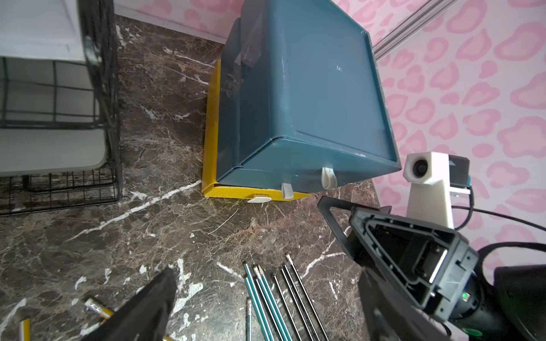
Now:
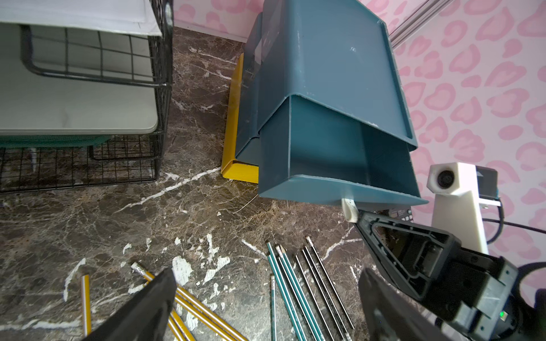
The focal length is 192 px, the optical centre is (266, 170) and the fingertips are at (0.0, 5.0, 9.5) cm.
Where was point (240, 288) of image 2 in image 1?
[213, 316]
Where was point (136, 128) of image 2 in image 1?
[78, 165]
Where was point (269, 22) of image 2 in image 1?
[248, 34]
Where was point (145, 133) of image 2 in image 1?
[89, 169]
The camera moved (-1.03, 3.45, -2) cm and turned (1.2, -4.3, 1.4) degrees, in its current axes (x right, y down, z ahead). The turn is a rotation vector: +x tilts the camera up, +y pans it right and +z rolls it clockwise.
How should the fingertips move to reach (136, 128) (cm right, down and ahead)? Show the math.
In image 1: (78, 165)
Lens distortion: small
Corrected for the turn = (78, 165) rotated by (-1.2, 4.3, -1.4) degrees = (104, 173)
Shift in y = 173 - 128 = 45 px
Pixels from centre = 173 - 170 = 3 px
Depth = (focal length * move down - pixels from centre * move ahead) / shift = (192 * 3.45 - 3 * (-2)) / 45 = (662.4 - (-6)) / 45 = 668.4 / 45 = 14.9 cm
Right of the camera = (x - centre x) * depth / focal length = (136 - 266) * 14.9 / 192 = -10.1 cm
Down from the camera = (y - centre y) * depth / focal length = (128 - 170) * 14.9 / 192 = -3.3 cm
From the fingertips = (right, down, depth) - fingertips = (-10.1, -3.3, 14.9) - (0.0, 5.0, 9.5) = (-10.1, -8.3, 5.4) cm
Is that point where the fingertips would close? no
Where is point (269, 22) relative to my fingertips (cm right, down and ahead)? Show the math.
In image 1: (248, 34)
Lens distortion: small, but non-square pixels can throw off triangulation
Estimated depth ≈ 23.3 cm
Right of the camera ≈ 0.3 cm
Down from the camera ≈ -16.9 cm
From the fingertips = (right, down, depth) - fingertips = (0.3, -16.9, 23.3) - (0.0, 5.0, 9.5) = (0.3, -21.9, 13.8) cm
Is that point where the fingertips would close? no
